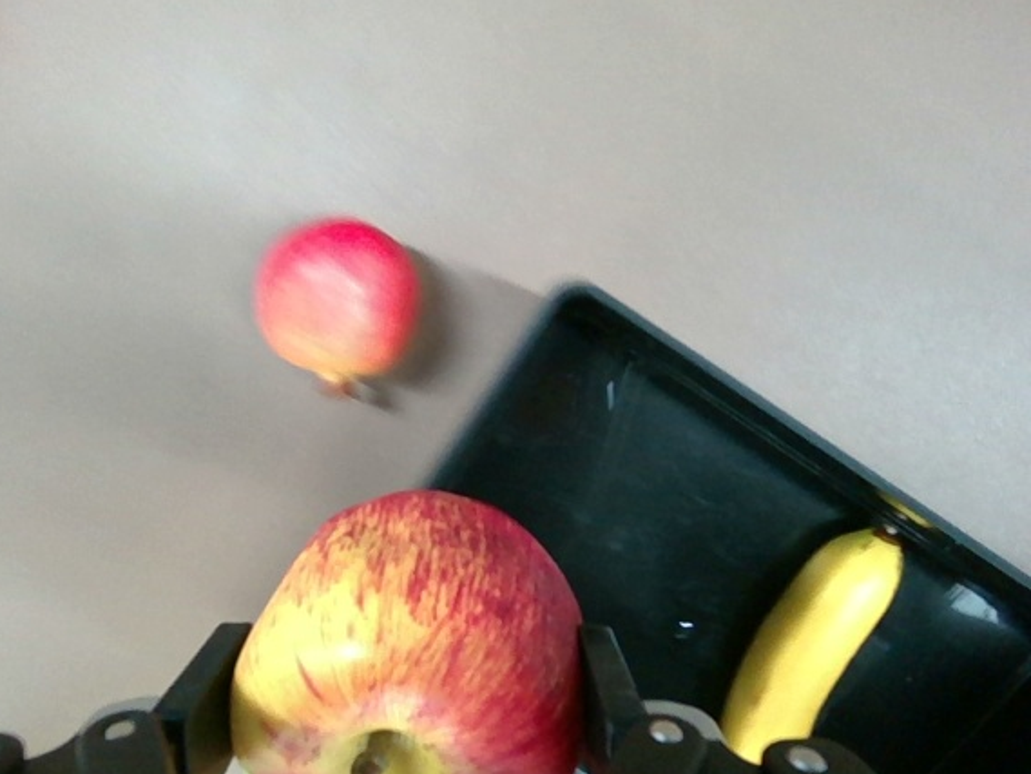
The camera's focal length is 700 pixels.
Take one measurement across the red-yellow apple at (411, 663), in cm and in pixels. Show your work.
Real span ≈ 6.6 cm
Edge pixels: (236, 663), (578, 663)
Apparent span = 578 - 236 = 342 px
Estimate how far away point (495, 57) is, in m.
0.36
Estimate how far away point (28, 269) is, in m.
0.41
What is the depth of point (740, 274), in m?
0.35
